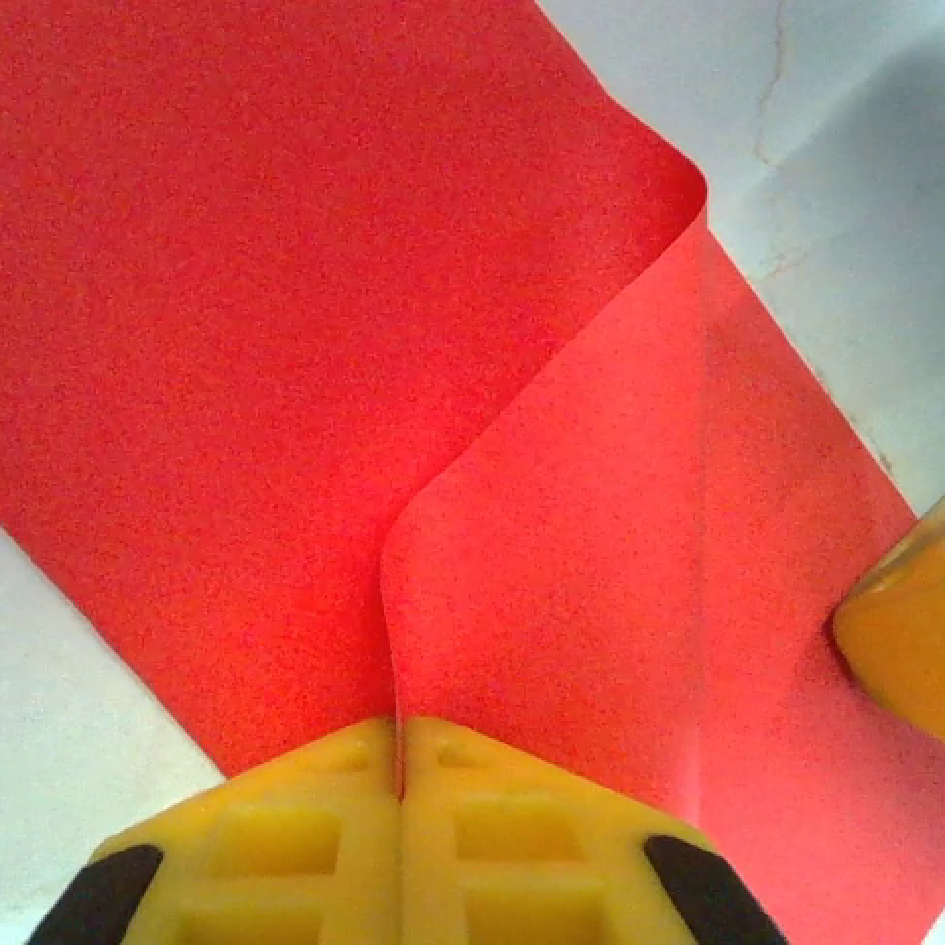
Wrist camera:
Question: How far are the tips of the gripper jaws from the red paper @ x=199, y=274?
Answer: 2.5 inches

